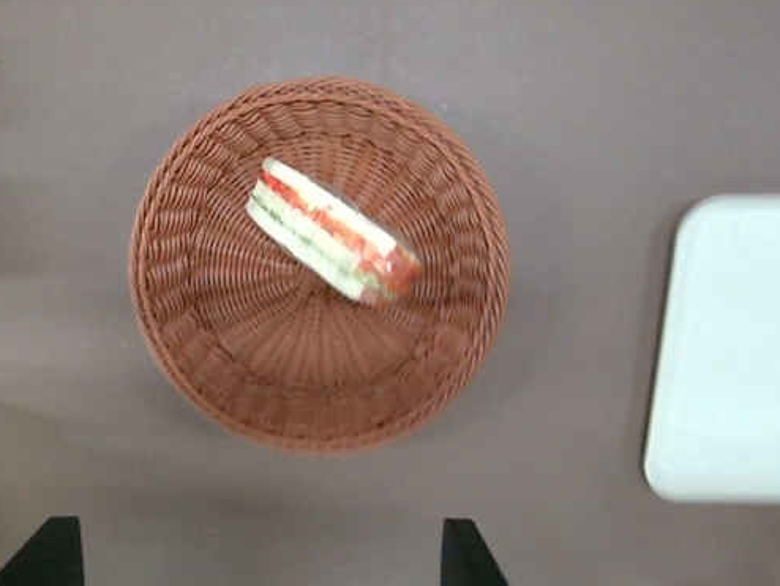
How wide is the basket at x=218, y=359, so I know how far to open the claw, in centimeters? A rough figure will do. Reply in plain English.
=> The basket at x=218, y=359 is approximately 29 cm in width.
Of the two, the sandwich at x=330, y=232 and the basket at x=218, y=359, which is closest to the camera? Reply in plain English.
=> Checking the sandwich at x=330, y=232 against the basket at x=218, y=359, the one with less depth is the sandwich.
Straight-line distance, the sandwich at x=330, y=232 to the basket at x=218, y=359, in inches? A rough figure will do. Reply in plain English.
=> The distance from the sandwich at x=330, y=232 to the basket at x=218, y=359 is 7 in.
